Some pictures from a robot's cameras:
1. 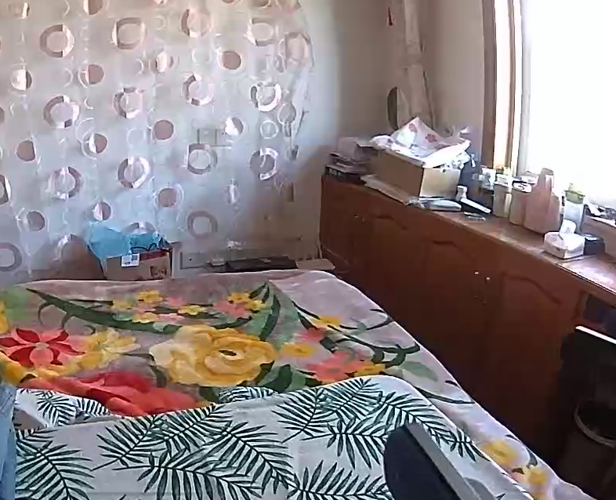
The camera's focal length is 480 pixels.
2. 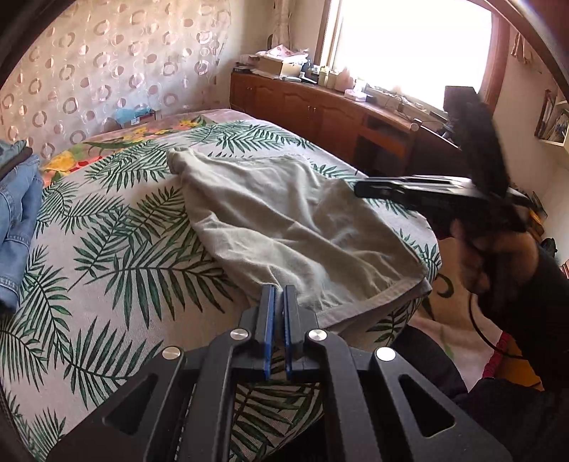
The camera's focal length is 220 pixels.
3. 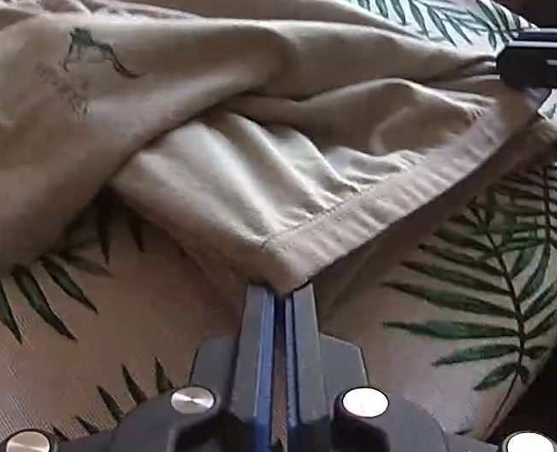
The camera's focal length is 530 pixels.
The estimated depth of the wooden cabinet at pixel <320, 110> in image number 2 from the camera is 4 ft.
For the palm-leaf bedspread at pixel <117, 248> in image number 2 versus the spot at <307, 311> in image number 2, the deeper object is the palm-leaf bedspread at pixel <117, 248> in image number 2.
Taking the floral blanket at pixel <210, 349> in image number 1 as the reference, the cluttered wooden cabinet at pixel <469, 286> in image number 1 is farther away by 2 ft.
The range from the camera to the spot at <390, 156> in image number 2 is 4 ft.
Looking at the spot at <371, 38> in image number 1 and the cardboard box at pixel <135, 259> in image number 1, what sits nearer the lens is the cardboard box at pixel <135, 259> in image number 1.
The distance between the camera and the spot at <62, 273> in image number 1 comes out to 7 ft.
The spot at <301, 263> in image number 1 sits 8 ft from the camera.
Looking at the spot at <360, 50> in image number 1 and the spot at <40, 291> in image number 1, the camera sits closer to the spot at <40, 291> in image number 1.
